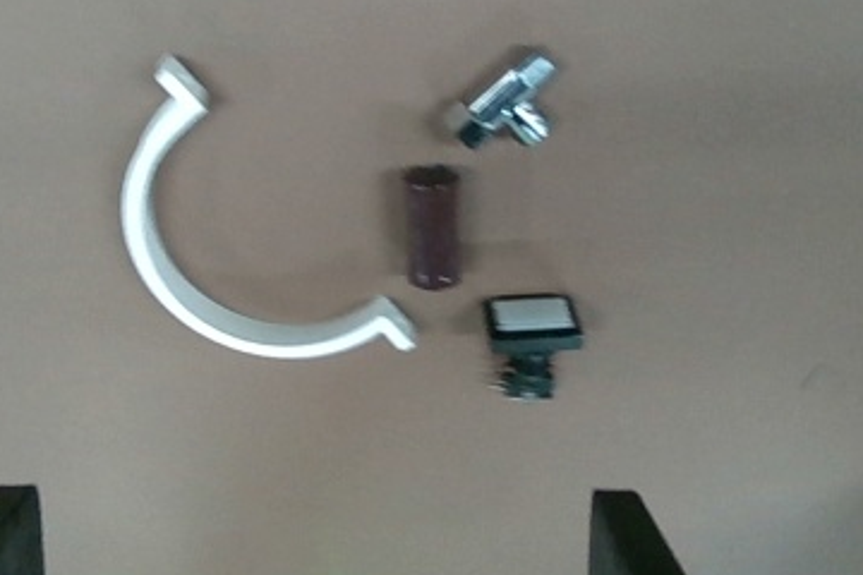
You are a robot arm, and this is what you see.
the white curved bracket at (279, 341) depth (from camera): 51.6 centimetres
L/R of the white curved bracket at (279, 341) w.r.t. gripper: left
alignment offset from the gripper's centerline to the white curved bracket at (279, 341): 4.3 centimetres to the left; 5.2 centimetres down
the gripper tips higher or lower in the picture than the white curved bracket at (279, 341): lower
